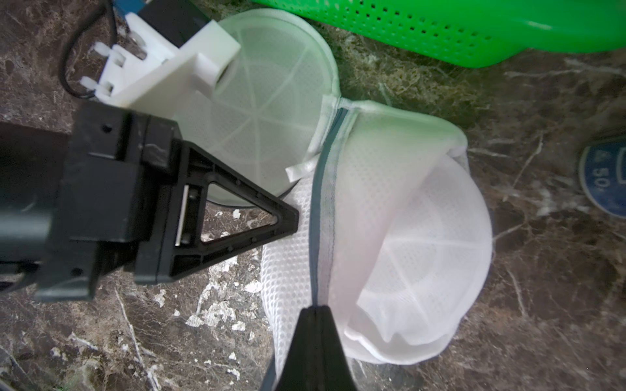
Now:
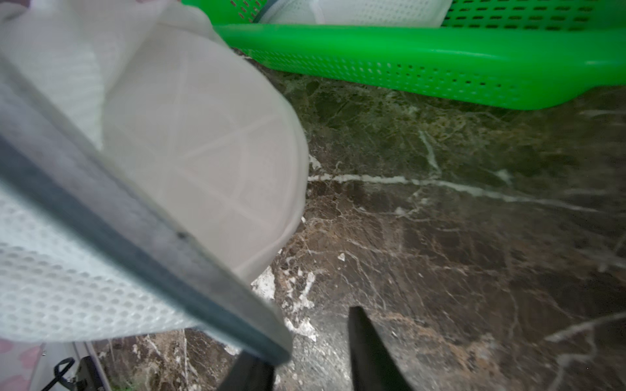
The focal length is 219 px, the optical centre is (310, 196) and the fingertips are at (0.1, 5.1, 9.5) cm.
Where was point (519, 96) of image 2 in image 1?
[472, 54]
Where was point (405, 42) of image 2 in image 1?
out of view
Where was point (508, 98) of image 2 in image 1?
[462, 55]
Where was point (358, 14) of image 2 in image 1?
out of view
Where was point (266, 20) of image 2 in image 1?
out of view
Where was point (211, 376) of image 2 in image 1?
[174, 352]
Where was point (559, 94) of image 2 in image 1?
[500, 54]
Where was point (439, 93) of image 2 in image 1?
[401, 43]
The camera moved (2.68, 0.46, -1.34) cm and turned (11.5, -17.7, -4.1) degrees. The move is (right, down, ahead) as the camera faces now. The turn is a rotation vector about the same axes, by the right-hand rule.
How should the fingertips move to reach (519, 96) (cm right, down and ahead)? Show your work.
Match in image 1: (472, 54)
Lens distortion: small
Corrected for the turn = (472, 54) rotated by (-11.5, 17.7, 4.1) degrees = (592, 90)
Shift in x = 592 - 519 = 73 px
Pixels from centre = 592 - 310 = 282 px
Depth = (focal length * move right - pixels from centre * move ahead) / shift = (219 * 2.68 - 282 * (-1.34)) / 73 = (586.92 - (-377.88)) / 73 = 964.8 / 73 = 13.2 cm
Right of the camera ≈ 12.6 cm
Down from the camera ≈ -5.6 cm
From the fingertips = (right, down, depth) - fingertips = (12.6, -5.6, 13.2) - (0.1, 5.1, 9.5) = (12.5, -10.7, 3.7) cm
Between the fingers? no
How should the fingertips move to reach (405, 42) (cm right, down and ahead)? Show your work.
Match in image 1: out of view, so can't triangulate
Depth by eye ≈ 10.1 cm
Right of the camera ≈ 4.4 cm
Down from the camera ≈ -6.6 cm
From the fingertips = (right, down, depth) - fingertips = (4.4, -6.6, 10.1) - (0.1, 5.1, 9.5) = (4.3, -11.7, 0.6) cm
Between the fingers? no
